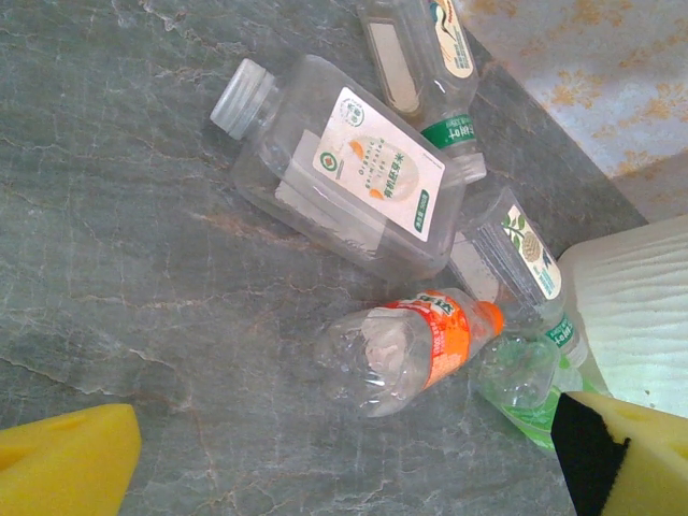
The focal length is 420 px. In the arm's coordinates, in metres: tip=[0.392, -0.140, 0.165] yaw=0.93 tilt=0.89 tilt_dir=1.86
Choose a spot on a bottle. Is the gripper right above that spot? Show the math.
Bottle: pixel (383, 354)
Spot straight below the gripper: (171, 382)
Error right in the image ≈ 0.088 m
Error up in the image ≈ 0.013 m
Image right, in the arm's axes = (cos(yaw), sin(yaw)) = (cos(0.93), sin(0.93)) = (0.598, 0.802)
Image up, in the arm's axes = (-sin(yaw), cos(yaw)) = (-0.802, 0.598)
Move = error right × image right + error up × image up = 0.088 × (0.598, 0.802) + 0.013 × (-0.802, 0.598) = (0.042, 0.078) m
Goal = tip + move = (0.392, -0.140) + (0.042, 0.078) = (0.434, -0.062) m
Length of the move = √(0.042² + 0.078²) = 0.089 m
Lined up (within 0.02 m)? 0.089 ≥ 0.02, so no
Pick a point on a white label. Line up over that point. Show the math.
White label: pixel (367, 155)
Spot straight below the gripper: (171, 382)
Error right in the image ≈ 0.088 m
Error up in the image ≈ 0.127 m
Image right, in the arm's axes = (cos(yaw), sin(yaw)) = (cos(0.93), sin(0.93)) = (0.598, 0.802)
Image up, in the arm's axes = (-sin(yaw), cos(yaw)) = (-0.802, 0.598)
Move = error right × image right + error up × image up = 0.088 × (0.598, 0.802) + 0.127 × (-0.802, 0.598) = (-0.049, 0.147) m
Goal = tip + move = (0.392, -0.140) + (-0.049, 0.147) = (0.343, 0.007) m
Length of the move = √((-0.049)² + 0.147²) = 0.155 m
Lined up before the move (within 0.02 m)? 0.155 ≥ 0.02, so no
